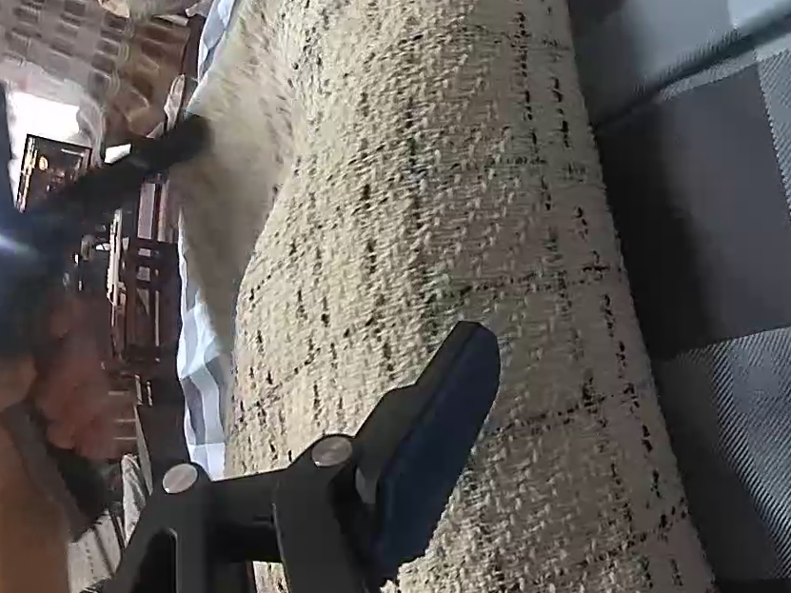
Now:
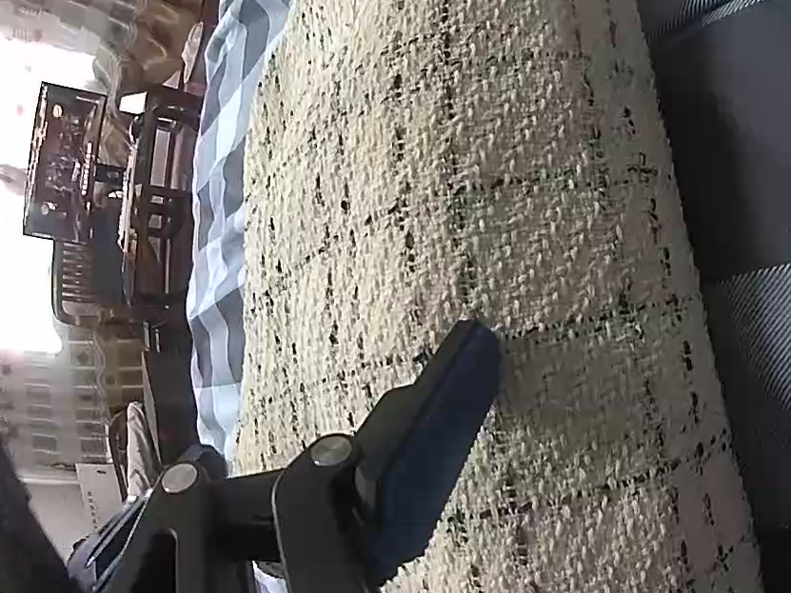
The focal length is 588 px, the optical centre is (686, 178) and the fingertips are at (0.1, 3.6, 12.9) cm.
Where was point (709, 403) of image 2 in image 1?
[668, 477]
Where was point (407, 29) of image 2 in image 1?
[373, 136]
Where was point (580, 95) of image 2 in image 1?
[538, 200]
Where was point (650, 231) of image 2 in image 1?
[606, 326]
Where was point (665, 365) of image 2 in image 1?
[627, 448]
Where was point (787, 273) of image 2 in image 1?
[729, 349]
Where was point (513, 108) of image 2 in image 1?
[478, 216]
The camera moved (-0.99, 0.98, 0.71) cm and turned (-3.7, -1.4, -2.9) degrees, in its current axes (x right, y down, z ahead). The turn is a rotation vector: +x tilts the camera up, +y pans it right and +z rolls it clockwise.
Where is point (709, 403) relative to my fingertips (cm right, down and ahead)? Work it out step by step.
Match in image 1: (668, 477)
Lens distortion: too large to triangulate
Depth ~ 11.3 cm
Right of the camera ~ 0.5 cm
Down from the camera ~ 4.6 cm
From the fingertips = (right, down, depth) - fingertips = (0.5, 4.6, 11.3) - (0.1, 3.6, 12.9) = (0.4, 1.0, -1.6) cm
Would the fingertips close on that exact spot? yes
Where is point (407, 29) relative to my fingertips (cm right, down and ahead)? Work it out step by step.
Match in image 1: (373, 136)
Lens distortion: too large to triangulate
Depth ~ 12.6 cm
Right of the camera ~ -6.7 cm
Down from the camera ~ -3.6 cm
From the fingertips = (right, down, depth) - fingertips = (-6.7, -3.6, 12.6) - (0.1, 3.6, 12.9) = (-6.8, -7.2, -0.3) cm
Would the fingertips close on that exact spot? no
